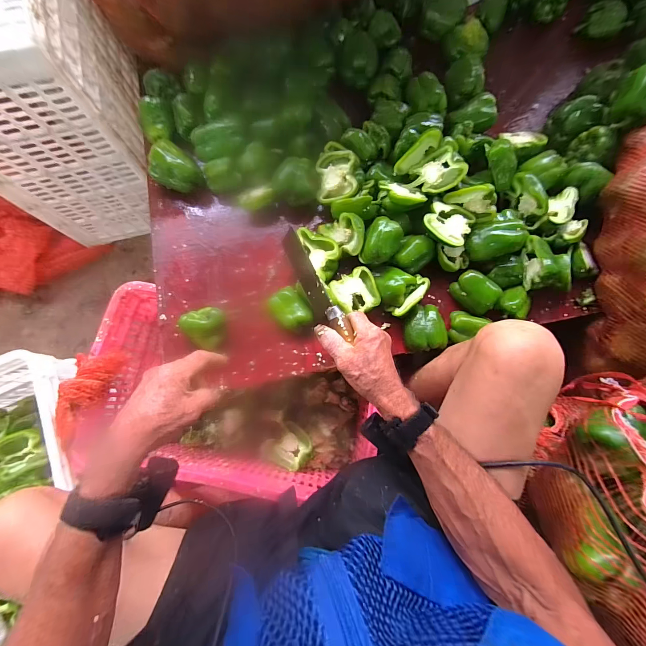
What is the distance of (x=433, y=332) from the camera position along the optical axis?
1.670ft

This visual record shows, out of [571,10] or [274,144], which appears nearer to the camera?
[274,144]

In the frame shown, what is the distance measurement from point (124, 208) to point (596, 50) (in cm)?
114.3

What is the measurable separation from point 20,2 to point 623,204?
37.96 inches

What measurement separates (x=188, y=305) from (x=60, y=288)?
589 millimetres

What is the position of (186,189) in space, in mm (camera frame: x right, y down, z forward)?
(-274, -267, 596)

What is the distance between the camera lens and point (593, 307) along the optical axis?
0.55 metres

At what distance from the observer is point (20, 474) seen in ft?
1.96

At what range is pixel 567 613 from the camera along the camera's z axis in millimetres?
249

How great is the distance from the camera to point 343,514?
379 millimetres

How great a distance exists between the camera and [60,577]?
24.9cm

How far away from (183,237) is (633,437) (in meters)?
0.76

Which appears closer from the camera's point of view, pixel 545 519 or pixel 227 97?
pixel 545 519

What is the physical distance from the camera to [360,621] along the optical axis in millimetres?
197

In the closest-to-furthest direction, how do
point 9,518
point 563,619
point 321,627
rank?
1. point 321,627
2. point 563,619
3. point 9,518

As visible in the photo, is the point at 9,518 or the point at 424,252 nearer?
the point at 9,518

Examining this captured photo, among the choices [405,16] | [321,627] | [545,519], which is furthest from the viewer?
[405,16]

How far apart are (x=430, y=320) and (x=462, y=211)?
19.5 cm

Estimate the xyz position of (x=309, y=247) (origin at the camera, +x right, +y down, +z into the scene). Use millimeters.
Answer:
(-24, -136, 539)

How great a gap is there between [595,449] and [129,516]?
0.54 m

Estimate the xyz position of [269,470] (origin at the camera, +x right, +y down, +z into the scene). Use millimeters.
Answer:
(-106, 292, 590)

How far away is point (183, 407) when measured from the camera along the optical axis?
326 millimetres

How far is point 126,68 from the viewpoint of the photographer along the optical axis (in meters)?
0.69
